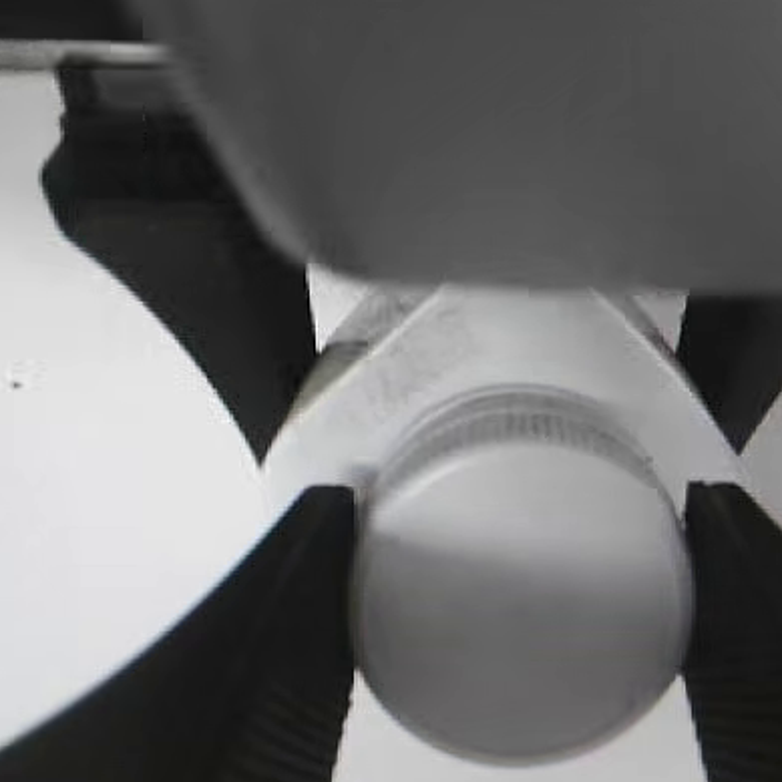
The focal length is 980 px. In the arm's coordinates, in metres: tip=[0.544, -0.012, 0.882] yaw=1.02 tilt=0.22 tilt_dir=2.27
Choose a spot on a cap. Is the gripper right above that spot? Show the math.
Cap: at (519, 604)
Spot straight below the gripper: (524, 562)
Gap right in the picture ≈ -0.001 m
Gap up in the picture ≈ 0.002 m
Picture right, in the arm's axes = (cos(yaw), sin(yaw)) = (cos(1.02), sin(1.02)) = (0.523, 0.852)
Picture up, in the arm's axes = (-sin(yaw), cos(yaw)) = (-0.852, 0.523)
Move = gap right · picture right + gap up · picture up = -0.001 · (0.523, 0.852) + 0.002 · (-0.852, 0.523) = (-0.002, 0.000) m
New position = tip + move = (0.544, -0.012) + (-0.002, 0.000) = (0.542, -0.012) m
Length of the move = √((-0.002)² + 0.000²) = 0.002 m
Lined up (within 0.02 m)? 0.002 < 0.02, so yes
